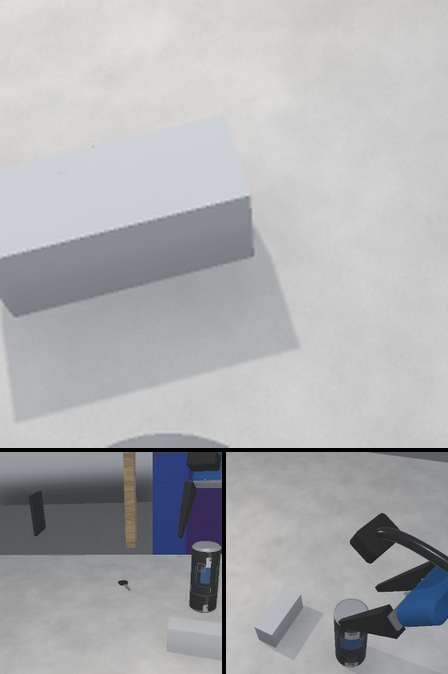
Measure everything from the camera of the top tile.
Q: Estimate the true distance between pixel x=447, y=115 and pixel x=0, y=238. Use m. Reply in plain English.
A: The straight-line distance between pixel x=447, y=115 and pixel x=0, y=238 is 0.19 metres.
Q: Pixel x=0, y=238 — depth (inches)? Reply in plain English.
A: The estimated depth of pixel x=0, y=238 from the camera is 10 inches.
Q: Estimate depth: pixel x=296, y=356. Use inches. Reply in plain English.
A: The distance between the lens and pixel x=296, y=356 is 11 inches.
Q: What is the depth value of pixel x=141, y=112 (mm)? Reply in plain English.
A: Pixel x=141, y=112 is at a depth of 344 millimetres.
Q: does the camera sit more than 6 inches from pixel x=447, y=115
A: yes
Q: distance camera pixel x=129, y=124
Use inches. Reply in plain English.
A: Pixel x=129, y=124 has a depth from the camera of 13 inches.
